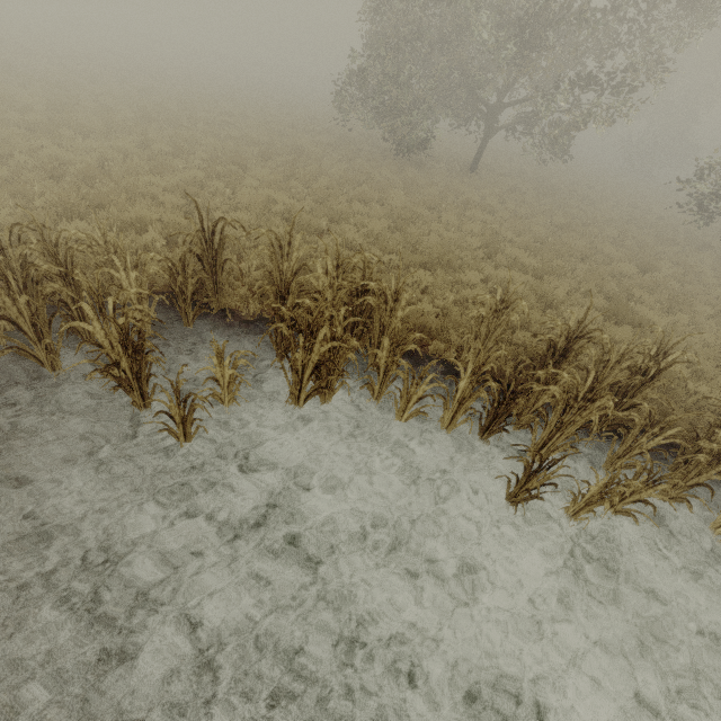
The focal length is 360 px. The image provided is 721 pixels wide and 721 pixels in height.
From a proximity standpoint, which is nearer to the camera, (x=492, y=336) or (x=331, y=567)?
(x=331, y=567)

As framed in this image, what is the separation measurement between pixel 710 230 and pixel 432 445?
1016 inches

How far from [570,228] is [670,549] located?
1311cm

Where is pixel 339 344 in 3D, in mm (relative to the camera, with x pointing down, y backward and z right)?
(-201, -4445, -257)

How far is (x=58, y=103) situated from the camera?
14.1 m

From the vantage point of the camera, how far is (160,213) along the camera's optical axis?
26.1 ft

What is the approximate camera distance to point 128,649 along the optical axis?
121 inches

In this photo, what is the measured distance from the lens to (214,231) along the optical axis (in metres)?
5.79

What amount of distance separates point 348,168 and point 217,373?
573 inches

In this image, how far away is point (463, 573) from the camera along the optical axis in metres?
4.10

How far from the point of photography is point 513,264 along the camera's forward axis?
33.9ft

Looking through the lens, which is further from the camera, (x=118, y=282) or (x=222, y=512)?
(x=118, y=282)

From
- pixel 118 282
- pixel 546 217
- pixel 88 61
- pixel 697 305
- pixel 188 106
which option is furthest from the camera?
pixel 88 61

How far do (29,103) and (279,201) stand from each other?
11868mm

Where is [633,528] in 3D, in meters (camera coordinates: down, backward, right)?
(2.30, -4.92, 3.73)

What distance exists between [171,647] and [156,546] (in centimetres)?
91

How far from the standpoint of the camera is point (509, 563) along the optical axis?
168 inches

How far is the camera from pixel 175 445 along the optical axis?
179 inches

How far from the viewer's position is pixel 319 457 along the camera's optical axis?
4.83 meters

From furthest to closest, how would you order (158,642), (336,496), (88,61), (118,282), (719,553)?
(88,61), (118,282), (719,553), (336,496), (158,642)

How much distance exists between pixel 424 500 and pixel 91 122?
1661 cm
